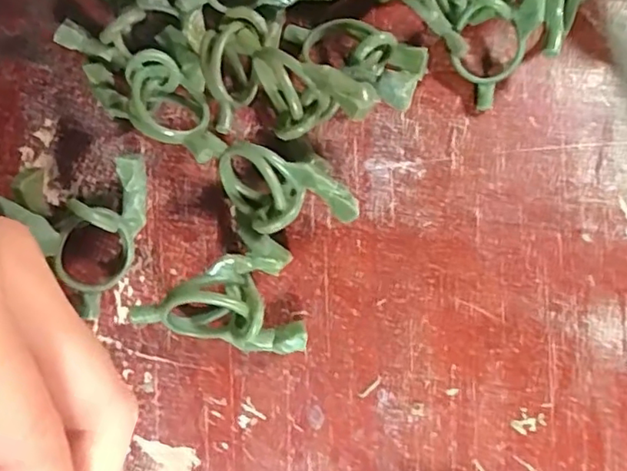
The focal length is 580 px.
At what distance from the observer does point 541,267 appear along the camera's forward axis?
193mm

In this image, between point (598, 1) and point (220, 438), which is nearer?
point (220, 438)

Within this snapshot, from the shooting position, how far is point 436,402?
0.612ft

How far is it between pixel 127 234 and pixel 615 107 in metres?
0.168

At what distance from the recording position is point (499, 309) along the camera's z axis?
191 mm

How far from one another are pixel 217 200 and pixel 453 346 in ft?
0.290

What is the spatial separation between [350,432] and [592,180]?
0.114m

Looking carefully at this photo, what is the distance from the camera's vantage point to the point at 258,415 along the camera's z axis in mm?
182

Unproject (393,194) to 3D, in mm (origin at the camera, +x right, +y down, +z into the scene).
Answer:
(26, -14, 191)

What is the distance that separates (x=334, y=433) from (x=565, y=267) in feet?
0.301

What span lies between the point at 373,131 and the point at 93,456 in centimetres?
12.5

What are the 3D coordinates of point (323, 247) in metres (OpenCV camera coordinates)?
(0.003, 0.003, 0.188)

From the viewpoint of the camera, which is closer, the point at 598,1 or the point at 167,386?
the point at 167,386

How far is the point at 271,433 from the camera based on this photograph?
18.2 centimetres

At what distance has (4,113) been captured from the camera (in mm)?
183

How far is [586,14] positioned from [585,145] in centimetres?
4.6

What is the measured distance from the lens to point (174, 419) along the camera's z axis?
0.180 m

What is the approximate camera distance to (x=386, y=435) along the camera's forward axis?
18.4cm

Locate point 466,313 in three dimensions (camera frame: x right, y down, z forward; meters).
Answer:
(0.048, 0.024, 0.190)

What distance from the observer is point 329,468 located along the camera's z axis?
18.2 cm
